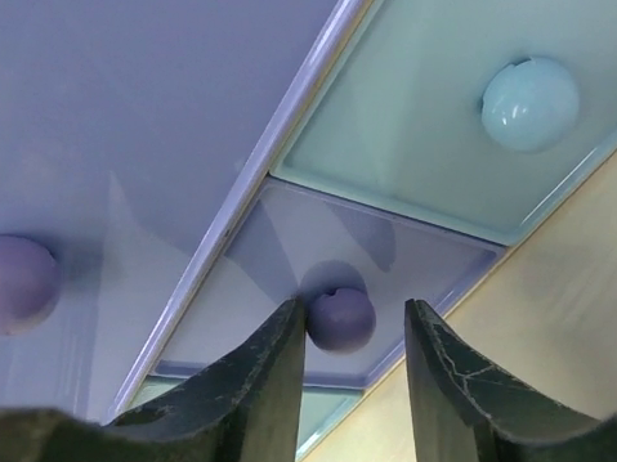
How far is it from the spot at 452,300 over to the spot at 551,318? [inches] 1.2in.
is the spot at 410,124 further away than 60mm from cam Yes.
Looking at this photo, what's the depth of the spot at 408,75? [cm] 10.4cm.
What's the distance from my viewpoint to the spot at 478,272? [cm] 15.6cm.
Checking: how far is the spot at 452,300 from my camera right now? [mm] 162mm.
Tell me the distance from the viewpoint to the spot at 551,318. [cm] 13.8cm.
